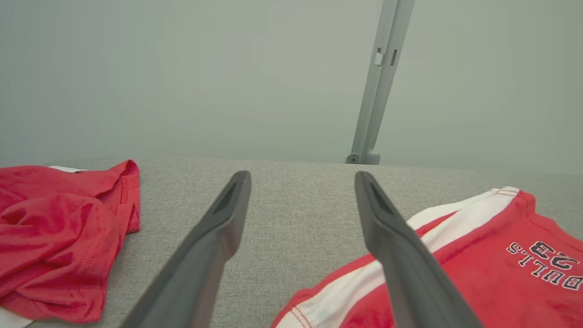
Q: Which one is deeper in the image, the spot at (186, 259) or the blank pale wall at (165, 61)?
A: The blank pale wall at (165, 61).
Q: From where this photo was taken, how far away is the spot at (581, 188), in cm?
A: About 39 cm.
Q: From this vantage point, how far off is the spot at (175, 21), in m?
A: About 0.52 m.
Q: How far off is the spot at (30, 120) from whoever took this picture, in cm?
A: About 60 cm.
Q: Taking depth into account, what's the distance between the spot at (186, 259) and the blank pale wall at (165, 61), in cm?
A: About 60 cm.
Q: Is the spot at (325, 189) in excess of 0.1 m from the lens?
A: Yep.
